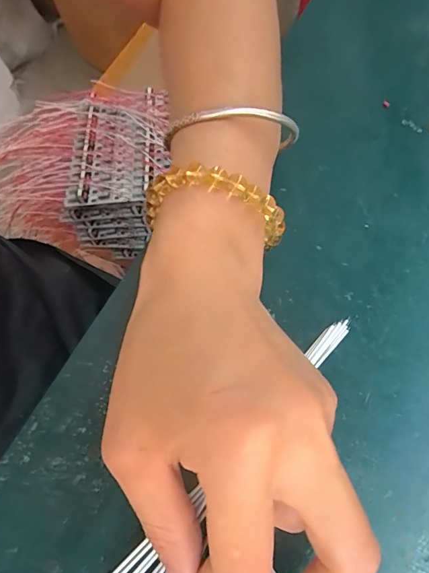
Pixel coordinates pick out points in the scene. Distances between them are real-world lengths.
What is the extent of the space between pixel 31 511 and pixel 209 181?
0.499ft

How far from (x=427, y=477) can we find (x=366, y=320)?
0.072 meters

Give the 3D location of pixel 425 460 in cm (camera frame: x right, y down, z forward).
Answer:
(8.8, 7.2, 14.9)

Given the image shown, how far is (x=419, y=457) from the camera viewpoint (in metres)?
0.150

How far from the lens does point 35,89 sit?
13.80 inches

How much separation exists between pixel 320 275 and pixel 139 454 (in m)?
0.121

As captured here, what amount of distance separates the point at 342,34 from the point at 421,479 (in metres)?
0.274

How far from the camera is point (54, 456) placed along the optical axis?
6.79 inches

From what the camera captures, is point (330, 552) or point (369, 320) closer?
point (330, 552)

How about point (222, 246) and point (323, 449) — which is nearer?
point (323, 449)

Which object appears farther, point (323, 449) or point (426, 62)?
point (426, 62)

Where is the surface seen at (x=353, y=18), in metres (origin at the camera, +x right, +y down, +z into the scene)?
(0.094, -0.174, 0.277)

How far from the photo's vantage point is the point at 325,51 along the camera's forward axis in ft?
0.893

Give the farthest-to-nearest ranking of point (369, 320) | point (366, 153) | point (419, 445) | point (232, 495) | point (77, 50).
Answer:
point (77, 50) → point (366, 153) → point (369, 320) → point (419, 445) → point (232, 495)

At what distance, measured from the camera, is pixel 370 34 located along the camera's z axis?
0.897ft

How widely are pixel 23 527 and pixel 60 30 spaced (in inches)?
12.18

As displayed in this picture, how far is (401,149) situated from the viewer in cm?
22.4

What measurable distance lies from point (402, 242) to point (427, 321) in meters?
0.043

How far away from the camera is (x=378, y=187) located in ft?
0.698

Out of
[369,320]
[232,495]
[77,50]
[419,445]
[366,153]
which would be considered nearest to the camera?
[232,495]

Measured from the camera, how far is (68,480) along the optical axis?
167 millimetres

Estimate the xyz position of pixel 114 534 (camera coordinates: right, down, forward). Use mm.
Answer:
(-40, 101, 154)

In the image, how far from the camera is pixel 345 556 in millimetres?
101
